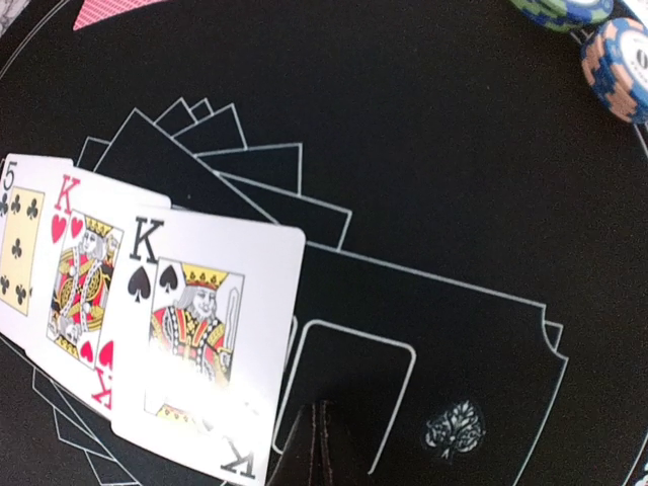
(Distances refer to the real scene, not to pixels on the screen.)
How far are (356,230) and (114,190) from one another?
0.289 feet

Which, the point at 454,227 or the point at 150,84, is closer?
the point at 454,227

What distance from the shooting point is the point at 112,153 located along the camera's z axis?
0.378 feet

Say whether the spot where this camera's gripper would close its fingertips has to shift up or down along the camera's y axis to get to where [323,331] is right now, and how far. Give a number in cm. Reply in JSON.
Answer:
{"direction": "up", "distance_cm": 2.6}

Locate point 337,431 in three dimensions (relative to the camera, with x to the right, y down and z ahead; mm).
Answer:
(5, 46, 75)

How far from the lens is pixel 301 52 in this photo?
106mm

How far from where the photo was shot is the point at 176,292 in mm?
106

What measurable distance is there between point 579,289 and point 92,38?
0.734ft

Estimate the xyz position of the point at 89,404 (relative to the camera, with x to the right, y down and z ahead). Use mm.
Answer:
(-90, 65, 108)

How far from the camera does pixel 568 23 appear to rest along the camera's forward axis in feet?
0.278

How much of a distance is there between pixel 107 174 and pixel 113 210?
0.015m

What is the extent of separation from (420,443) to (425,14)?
0.141m

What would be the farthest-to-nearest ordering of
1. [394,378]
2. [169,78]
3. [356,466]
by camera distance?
[169,78]
[394,378]
[356,466]

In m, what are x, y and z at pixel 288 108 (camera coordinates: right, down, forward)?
(-0.009, -0.042, 0.105)

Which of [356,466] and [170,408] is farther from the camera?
[170,408]

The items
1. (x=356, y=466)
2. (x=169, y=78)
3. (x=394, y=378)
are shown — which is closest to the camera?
(x=356, y=466)

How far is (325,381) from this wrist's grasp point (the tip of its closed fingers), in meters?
0.011

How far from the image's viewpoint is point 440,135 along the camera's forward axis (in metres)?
0.097

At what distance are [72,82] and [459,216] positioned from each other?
171 millimetres

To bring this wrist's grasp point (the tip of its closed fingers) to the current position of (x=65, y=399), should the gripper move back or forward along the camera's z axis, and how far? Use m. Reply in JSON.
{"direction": "forward", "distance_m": 0.017}

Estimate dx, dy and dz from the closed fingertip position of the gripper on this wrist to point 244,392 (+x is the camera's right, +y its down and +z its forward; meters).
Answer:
(-0.023, -0.005, 0.006)

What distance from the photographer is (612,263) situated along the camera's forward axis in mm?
85

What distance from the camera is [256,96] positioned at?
0.352 feet

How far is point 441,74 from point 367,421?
4.32 inches

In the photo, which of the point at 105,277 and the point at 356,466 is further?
the point at 105,277

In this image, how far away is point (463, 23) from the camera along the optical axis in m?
0.099

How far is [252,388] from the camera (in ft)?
0.326
